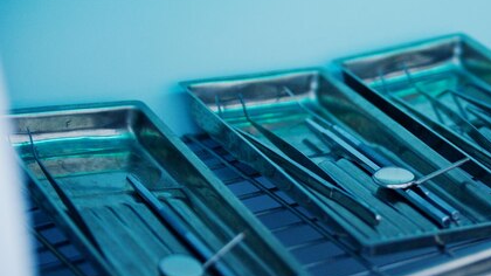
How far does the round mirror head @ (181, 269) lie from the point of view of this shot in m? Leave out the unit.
0.723
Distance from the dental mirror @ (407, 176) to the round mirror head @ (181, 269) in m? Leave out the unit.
0.141
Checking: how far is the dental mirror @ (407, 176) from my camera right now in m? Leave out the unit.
0.812
